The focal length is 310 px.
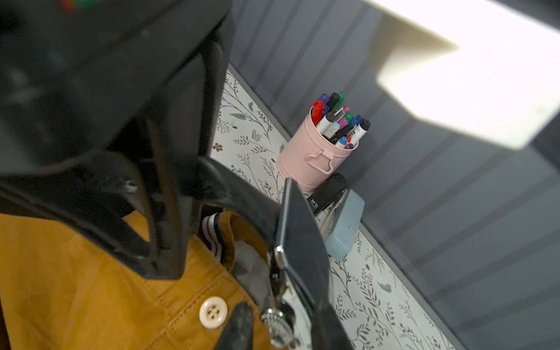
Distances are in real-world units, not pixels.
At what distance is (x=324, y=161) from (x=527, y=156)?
0.882 feet

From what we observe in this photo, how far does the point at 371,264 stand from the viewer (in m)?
0.526

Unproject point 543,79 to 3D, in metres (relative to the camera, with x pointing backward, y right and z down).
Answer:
(-0.046, 0.041, -0.014)

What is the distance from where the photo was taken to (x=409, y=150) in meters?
0.499

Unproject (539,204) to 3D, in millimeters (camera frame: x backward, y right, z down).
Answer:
(-412, 343, 35)

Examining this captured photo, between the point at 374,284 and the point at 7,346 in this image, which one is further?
the point at 374,284

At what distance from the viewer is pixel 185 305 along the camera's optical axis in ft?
0.595

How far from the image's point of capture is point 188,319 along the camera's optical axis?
0.590 feet

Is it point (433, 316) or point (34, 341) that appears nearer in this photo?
point (34, 341)

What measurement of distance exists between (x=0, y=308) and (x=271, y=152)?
0.395 meters

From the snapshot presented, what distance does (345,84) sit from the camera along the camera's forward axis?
0.534 meters

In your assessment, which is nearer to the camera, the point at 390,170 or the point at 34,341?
the point at 34,341

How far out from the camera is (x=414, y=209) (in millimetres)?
524

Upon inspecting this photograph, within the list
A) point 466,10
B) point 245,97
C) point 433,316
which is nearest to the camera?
point 466,10

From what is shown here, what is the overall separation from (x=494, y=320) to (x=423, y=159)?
0.828ft

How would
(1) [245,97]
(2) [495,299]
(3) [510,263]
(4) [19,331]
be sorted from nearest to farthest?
(4) [19,331] < (3) [510,263] < (2) [495,299] < (1) [245,97]

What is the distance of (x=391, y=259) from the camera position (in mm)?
553

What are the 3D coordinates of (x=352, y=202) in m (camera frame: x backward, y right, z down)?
(-0.505, 0.116, 0.039)

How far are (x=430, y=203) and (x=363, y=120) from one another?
0.165 metres

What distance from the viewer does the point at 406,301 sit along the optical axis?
1.700 ft

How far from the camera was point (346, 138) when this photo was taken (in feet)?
1.523

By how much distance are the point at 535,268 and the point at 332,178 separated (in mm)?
303

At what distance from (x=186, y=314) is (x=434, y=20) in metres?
0.181
